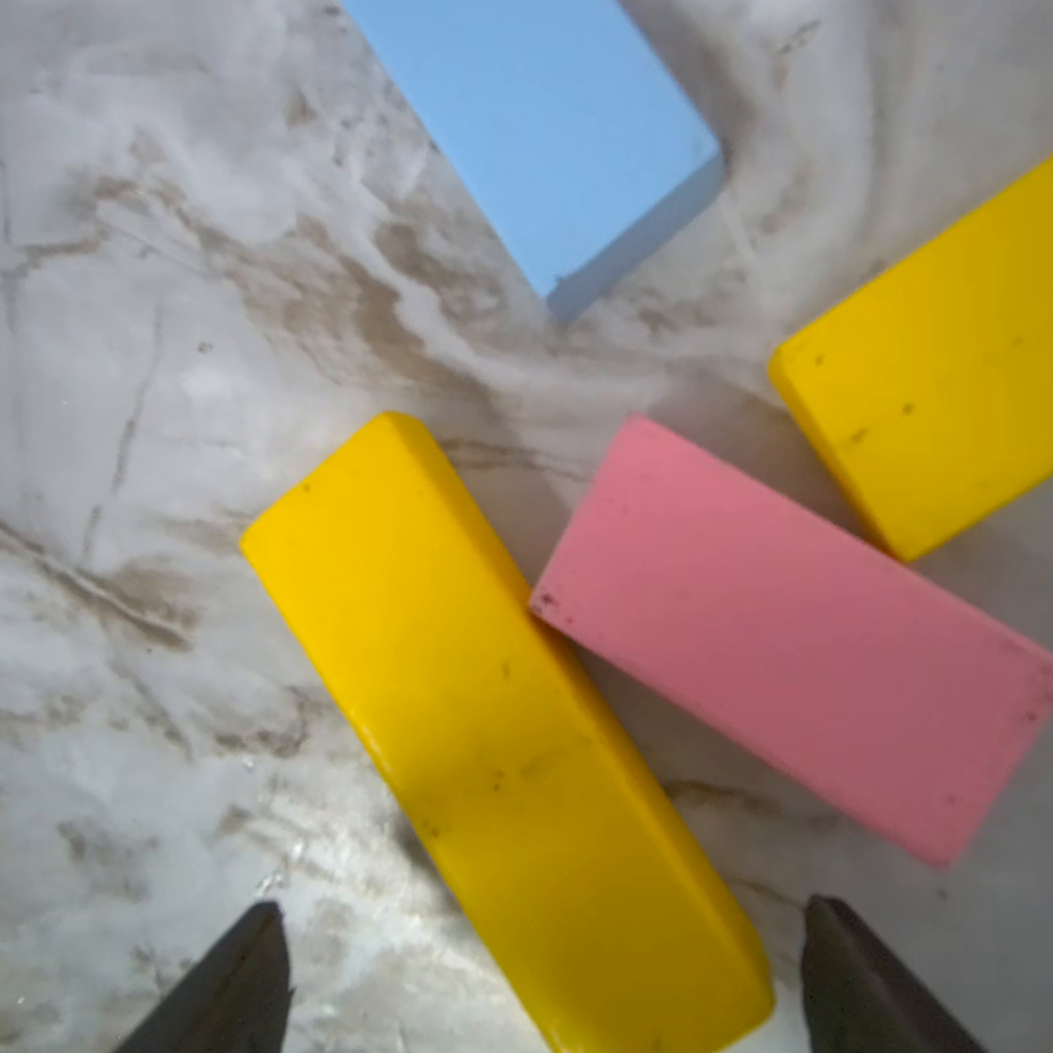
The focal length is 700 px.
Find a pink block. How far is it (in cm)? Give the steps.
Position in the image: (872, 684)
Opposite edges: (576, 511), (1012, 771)
Apparent size = sqrt((1012 - 576)^2 + (771 - 511)^2) = 508 px
True size: about 5.9 cm
Depth = focal length * true size / apparent size = 700 * 5.9 / 508 = 8.1 cm
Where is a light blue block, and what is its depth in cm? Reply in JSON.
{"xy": [539, 88], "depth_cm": 9.1}
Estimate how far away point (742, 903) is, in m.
0.104
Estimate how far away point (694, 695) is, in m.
0.089
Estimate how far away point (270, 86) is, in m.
0.114
